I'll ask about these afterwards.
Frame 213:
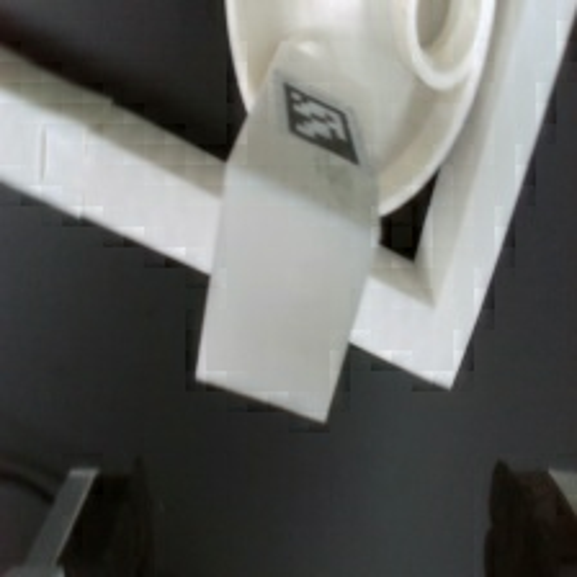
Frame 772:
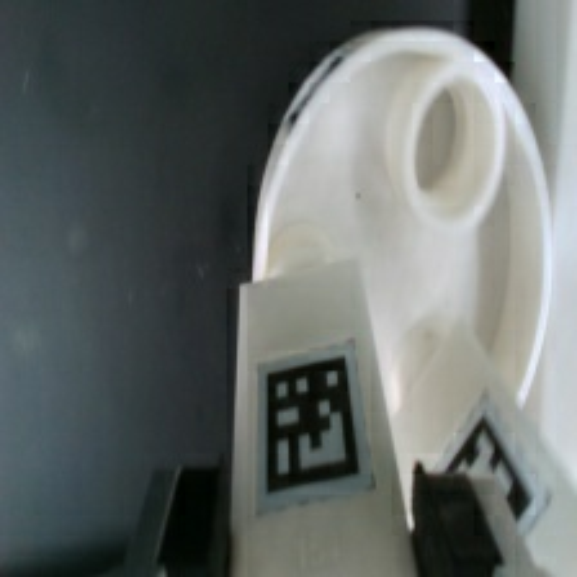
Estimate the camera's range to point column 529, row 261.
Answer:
13.9 centimetres
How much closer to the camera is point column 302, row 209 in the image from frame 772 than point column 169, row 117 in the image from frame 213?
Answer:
3.9 centimetres
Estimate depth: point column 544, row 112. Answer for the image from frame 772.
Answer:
13.1 centimetres
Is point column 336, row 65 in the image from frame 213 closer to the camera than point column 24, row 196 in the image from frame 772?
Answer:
no
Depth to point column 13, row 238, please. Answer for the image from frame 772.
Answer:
15.2 centimetres
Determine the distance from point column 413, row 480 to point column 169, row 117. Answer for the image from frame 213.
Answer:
18.0 centimetres
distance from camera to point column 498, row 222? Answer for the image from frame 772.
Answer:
15.0 centimetres
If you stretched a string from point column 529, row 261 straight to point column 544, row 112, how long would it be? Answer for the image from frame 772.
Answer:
2.8 centimetres
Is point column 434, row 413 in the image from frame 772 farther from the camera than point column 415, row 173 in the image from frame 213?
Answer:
no
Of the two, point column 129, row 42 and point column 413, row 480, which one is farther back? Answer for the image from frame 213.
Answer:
point column 413, row 480
